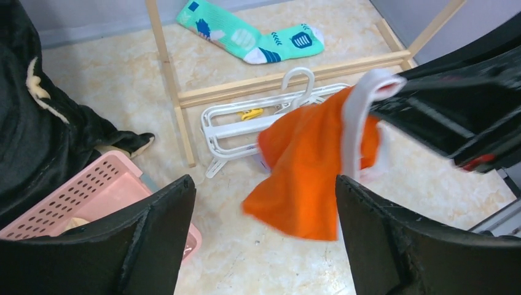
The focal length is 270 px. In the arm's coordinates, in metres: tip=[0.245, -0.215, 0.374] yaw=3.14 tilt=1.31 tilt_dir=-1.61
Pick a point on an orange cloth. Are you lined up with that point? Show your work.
Orange cloth: at (290, 202)
Going straight down, the gripper lands at: (236, 242)
Offset right in the picture ~ 0.036 m
Offset up in the picture ~ 0.011 m
Picture right, in the arm's axes = (cos(yaw), sin(yaw)) = (cos(3.14), sin(3.14)) = (-1.000, 0.002)
Picture up, in the arm's axes = (-sin(yaw), cos(yaw)) = (-0.002, -1.000)
Move = offset right * picture right + offset up * picture up = 0.036 * (-1.000, 0.002) + 0.011 * (-0.002, -1.000) = (-0.036, -0.011) m
New position = tip + move = (0.245, -0.215) + (-0.036, -0.011) = (0.209, -0.226) m
Distance to move = sqrt((-0.036)**2 + (-0.011)**2) = 0.038 m
Lined up (within 0.02 m)? 0.038 >= 0.02, so no
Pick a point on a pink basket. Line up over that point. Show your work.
Pink basket: at (105, 187)
Going straight down, the gripper lands at: (236, 242)
Offset right in the picture ~ -0.234 m
Offset up in the picture ~ 0.086 m
Picture right, in the arm's axes = (cos(yaw), sin(yaw)) = (cos(3.14), sin(3.14)) = (-1.000, 0.002)
Picture up, in the arm's axes = (-sin(yaw), cos(yaw)) = (-0.002, -1.000)
Move = offset right * picture right + offset up * picture up = -0.234 * (-1.000, 0.002) + 0.086 * (-0.002, -1.000) = (0.234, -0.086) m
New position = tip + move = (0.245, -0.215) + (0.234, -0.086) = (0.479, -0.301) m
Distance to move = sqrt(0.234**2 + (-0.086)**2) = 0.249 m
Lined up before moving (within 0.02 m)? 0.249 >= 0.02, so no
